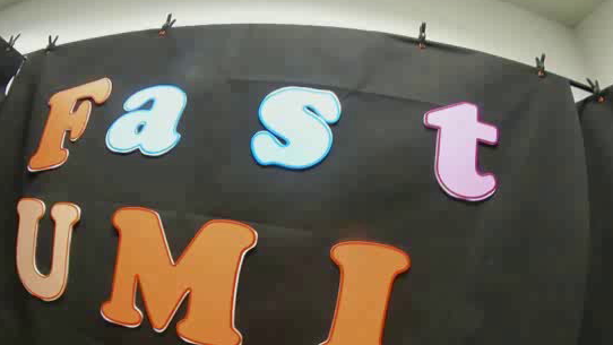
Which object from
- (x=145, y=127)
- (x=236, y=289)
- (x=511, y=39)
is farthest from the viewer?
(x=511, y=39)

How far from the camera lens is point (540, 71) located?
0.895m

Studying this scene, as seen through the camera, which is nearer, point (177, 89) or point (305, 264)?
point (305, 264)

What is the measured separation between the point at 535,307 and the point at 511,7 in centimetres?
191.9

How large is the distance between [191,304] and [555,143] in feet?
3.285

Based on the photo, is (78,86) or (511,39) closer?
(78,86)

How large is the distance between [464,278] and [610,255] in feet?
1.314

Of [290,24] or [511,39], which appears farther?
[511,39]

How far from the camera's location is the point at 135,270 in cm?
75.0

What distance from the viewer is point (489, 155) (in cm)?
78.9

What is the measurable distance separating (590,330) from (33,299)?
4.840 feet

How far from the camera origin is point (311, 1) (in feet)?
5.535

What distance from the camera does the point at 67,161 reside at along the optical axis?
89.4 centimetres

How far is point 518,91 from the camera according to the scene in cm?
86.3

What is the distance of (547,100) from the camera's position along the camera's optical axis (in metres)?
0.853

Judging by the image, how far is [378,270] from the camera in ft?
2.321

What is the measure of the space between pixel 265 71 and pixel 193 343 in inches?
29.91

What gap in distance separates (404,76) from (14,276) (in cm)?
127.9

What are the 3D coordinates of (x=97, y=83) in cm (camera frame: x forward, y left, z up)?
(98.5, 64.2, 35.8)

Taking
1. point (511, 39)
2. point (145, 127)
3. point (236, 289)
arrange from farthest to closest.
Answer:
point (511, 39)
point (145, 127)
point (236, 289)

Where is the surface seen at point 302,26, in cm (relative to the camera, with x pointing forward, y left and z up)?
(97.9, 1.6, 48.4)

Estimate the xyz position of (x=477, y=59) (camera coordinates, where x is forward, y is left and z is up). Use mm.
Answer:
(905, -462, 388)

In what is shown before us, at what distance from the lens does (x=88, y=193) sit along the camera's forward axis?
842mm
